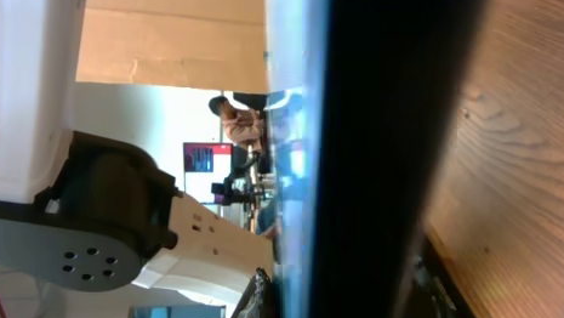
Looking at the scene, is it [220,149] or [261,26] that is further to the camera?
[220,149]

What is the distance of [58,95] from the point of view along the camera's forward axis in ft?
0.725

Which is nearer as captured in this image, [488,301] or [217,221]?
[217,221]

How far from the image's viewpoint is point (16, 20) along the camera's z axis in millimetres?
185

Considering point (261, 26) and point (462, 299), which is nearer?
point (462, 299)

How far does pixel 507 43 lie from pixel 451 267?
9.98 inches

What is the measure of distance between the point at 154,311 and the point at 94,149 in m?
4.829

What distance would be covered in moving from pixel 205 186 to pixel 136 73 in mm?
2155

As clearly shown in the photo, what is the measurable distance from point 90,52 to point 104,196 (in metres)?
0.626

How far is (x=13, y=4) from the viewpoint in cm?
18.1

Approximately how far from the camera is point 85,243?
0.829ft

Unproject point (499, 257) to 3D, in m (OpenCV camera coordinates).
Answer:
(0.211, 0.096, 0.373)

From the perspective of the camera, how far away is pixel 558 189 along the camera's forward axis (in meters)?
0.306

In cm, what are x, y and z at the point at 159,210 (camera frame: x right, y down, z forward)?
(-9.2, 3.9, 30.1)

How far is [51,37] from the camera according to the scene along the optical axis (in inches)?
7.66

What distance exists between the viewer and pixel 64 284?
275 millimetres

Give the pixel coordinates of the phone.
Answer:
(387, 118)

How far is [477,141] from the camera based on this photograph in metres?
0.407
